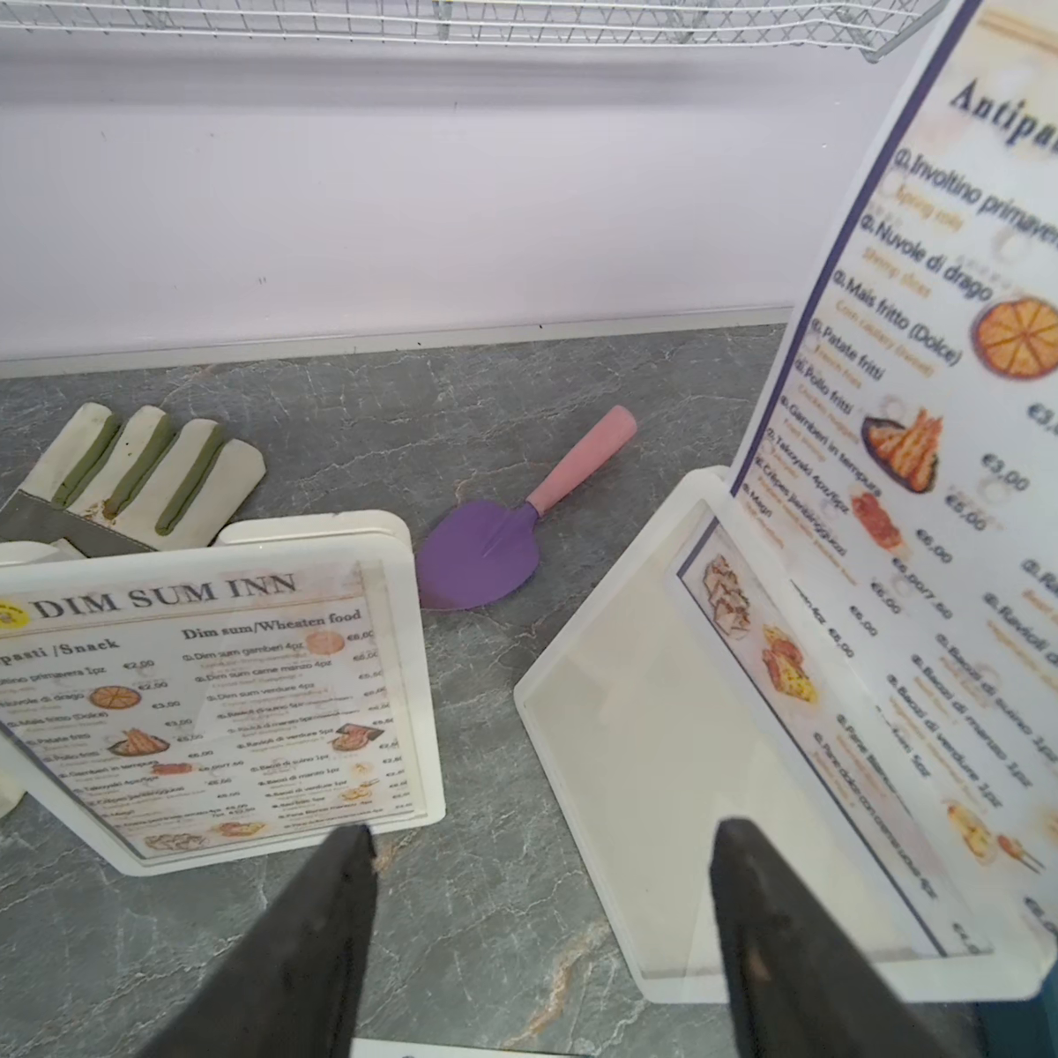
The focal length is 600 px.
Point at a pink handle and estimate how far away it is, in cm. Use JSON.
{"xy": [608, 435], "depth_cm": 45.7}
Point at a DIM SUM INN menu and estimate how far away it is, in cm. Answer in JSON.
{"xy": [203, 703], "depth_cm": 23.1}
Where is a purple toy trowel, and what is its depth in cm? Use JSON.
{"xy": [480, 556], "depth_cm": 42.6}
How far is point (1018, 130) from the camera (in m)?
0.124
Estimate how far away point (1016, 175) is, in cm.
12.6
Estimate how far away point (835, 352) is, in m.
0.166
